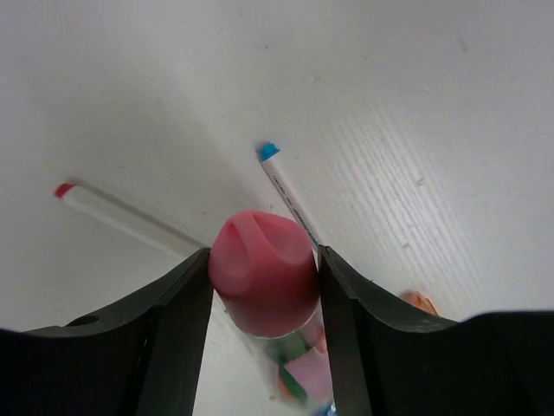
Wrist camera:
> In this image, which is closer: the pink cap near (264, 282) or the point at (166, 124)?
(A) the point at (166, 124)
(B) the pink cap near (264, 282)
B
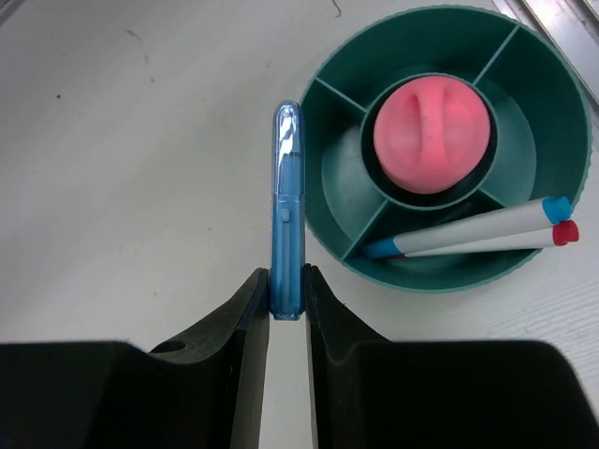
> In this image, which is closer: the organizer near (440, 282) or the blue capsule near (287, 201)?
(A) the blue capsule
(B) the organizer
A
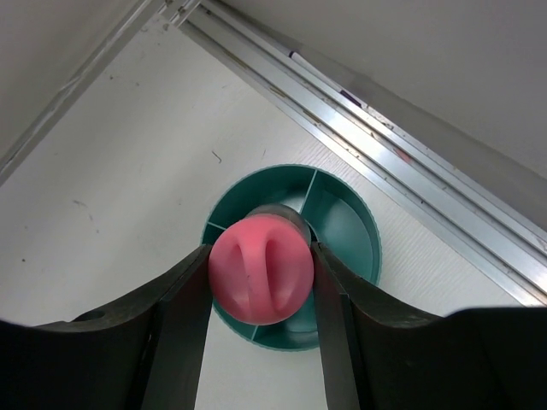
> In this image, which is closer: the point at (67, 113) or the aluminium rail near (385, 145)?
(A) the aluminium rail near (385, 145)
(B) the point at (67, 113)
A
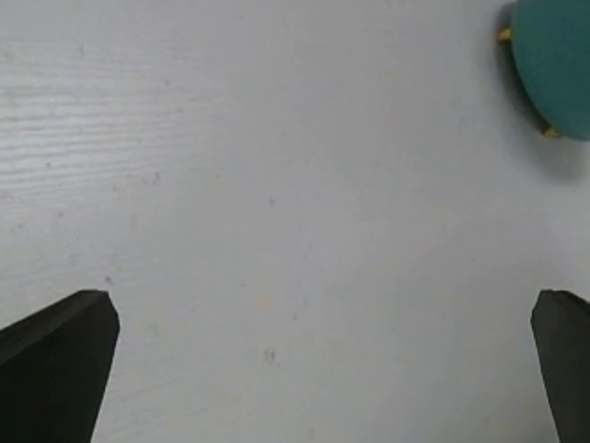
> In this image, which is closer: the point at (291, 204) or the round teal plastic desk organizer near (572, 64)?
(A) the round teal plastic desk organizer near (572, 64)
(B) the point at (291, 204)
B
